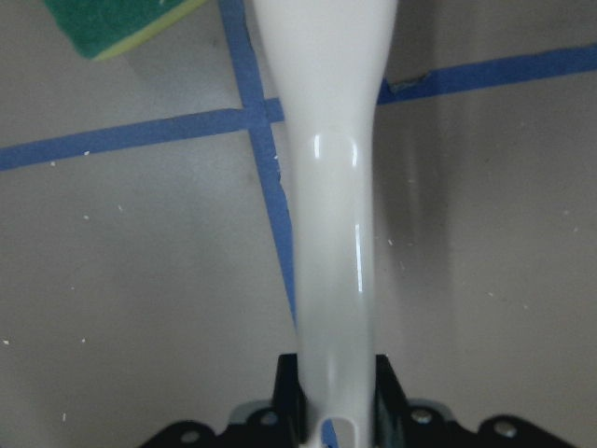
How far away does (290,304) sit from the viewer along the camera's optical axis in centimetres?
22.2

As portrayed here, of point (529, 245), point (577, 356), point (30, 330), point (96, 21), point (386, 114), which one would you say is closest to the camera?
point (96, 21)

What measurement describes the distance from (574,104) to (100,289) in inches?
9.27

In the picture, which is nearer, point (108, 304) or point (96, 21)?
point (96, 21)

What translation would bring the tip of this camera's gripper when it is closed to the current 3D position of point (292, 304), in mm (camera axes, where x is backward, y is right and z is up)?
(-62, -16, 17)

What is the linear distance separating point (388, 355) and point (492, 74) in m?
0.146

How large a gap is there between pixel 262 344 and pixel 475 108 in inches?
6.20

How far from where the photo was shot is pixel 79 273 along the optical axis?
0.226 meters

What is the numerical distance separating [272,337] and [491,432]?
14.3 centimetres

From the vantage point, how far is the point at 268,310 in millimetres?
226

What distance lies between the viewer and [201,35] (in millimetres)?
167

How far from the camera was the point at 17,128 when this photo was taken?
192 mm

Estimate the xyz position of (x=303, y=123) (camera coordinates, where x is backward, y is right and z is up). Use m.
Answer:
(-0.107, 0.001, 0.025)

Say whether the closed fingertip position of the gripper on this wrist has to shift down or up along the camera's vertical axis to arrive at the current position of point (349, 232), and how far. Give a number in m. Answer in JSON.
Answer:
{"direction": "up", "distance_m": 0.056}

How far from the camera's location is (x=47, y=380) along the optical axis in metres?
0.267

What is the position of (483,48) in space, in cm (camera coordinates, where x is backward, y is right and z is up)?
(-16.0, 6.8, 6.6)

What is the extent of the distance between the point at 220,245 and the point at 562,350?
0.181 metres

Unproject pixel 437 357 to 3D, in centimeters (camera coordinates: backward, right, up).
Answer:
(-23.0, 7.3, -7.0)

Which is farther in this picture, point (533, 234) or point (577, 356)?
point (577, 356)

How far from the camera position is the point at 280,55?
4.20 inches

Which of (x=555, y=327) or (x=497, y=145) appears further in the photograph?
(x=555, y=327)

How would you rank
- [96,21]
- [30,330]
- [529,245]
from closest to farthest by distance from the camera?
1. [96,21]
2. [529,245]
3. [30,330]

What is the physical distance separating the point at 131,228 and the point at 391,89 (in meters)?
0.136

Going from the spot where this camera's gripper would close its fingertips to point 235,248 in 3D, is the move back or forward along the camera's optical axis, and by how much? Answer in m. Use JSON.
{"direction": "forward", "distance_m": 0.050}

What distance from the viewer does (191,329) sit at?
0.236m

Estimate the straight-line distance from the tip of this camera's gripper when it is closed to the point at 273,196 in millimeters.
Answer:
83

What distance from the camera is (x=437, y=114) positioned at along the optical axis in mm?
173
